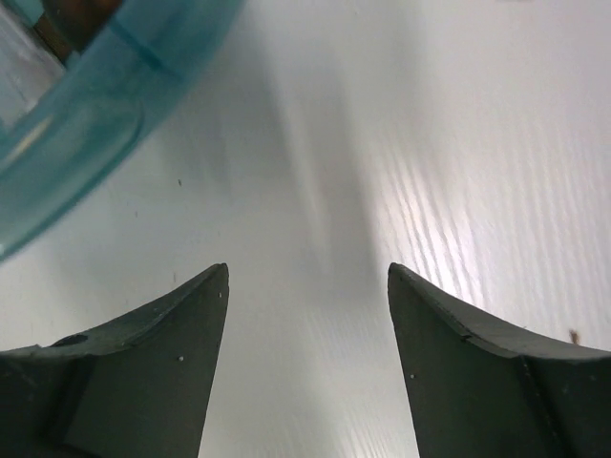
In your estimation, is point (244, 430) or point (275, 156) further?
point (244, 430)

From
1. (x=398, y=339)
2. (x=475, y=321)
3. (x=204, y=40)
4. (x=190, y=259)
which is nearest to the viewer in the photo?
(x=475, y=321)

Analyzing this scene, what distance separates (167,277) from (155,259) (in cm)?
1.1

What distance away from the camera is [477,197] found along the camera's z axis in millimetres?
179

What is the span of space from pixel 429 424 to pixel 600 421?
61 mm

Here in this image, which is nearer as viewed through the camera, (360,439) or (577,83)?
(577,83)

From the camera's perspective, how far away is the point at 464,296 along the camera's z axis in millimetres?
186

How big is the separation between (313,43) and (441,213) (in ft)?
0.331

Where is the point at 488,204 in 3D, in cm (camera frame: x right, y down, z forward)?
(8.9, -1.2, 17.9)

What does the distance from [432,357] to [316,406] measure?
0.123 metres

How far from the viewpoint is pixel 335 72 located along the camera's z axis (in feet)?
0.572

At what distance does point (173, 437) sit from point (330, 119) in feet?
0.466

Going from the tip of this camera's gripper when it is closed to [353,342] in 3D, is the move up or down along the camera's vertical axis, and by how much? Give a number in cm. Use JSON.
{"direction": "down", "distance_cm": 4.2}

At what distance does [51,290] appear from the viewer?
198 mm

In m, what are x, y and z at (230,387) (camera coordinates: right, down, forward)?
(-0.040, 0.086, 0.199)

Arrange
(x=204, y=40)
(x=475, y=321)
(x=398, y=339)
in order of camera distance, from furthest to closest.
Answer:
(x=204, y=40) → (x=398, y=339) → (x=475, y=321)

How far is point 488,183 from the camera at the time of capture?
0.178 m

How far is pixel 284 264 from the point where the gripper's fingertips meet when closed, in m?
0.040

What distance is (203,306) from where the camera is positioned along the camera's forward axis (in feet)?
0.389

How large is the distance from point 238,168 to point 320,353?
4.09 inches

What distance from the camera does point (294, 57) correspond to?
0.174m

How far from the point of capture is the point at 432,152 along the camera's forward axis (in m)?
0.177

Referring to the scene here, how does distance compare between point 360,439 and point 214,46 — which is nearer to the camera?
point 214,46

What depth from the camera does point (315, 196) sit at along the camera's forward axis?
0.600ft

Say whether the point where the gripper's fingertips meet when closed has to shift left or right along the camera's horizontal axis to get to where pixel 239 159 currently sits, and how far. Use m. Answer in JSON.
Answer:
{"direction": "left", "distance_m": 0.031}

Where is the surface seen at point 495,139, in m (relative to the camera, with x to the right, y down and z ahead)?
(0.091, -0.042, 0.175)

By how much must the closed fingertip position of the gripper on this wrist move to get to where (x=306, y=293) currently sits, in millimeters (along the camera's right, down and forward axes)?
(2, 16, 40)
